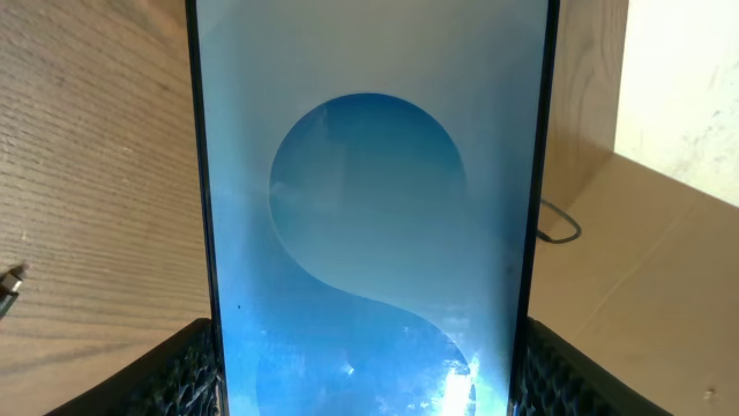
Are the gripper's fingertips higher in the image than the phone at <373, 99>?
no
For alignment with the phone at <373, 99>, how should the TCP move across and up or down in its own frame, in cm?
right: 0.1 / up: 5.8
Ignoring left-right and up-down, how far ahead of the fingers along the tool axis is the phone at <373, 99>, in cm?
0.9
